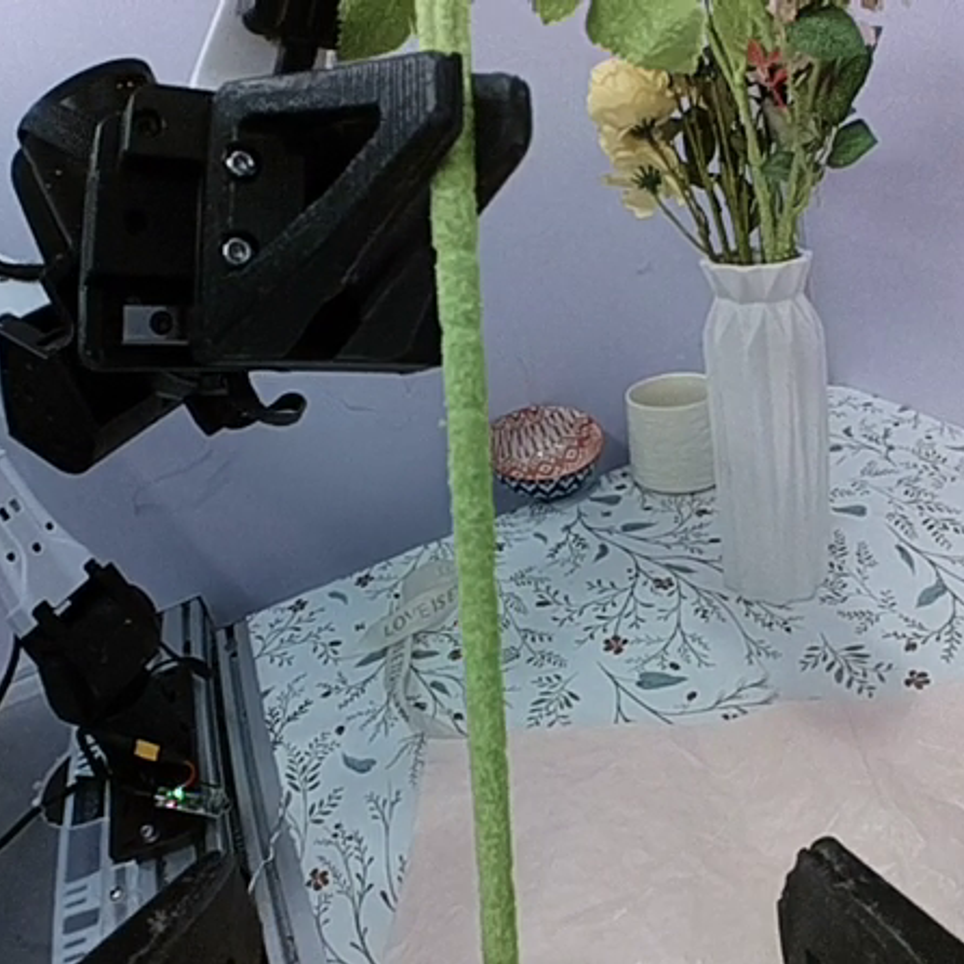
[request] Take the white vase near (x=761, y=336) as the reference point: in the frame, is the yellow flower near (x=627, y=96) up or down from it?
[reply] up
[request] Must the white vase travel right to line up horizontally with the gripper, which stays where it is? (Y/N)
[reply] N
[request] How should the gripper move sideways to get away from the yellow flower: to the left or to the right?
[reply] left
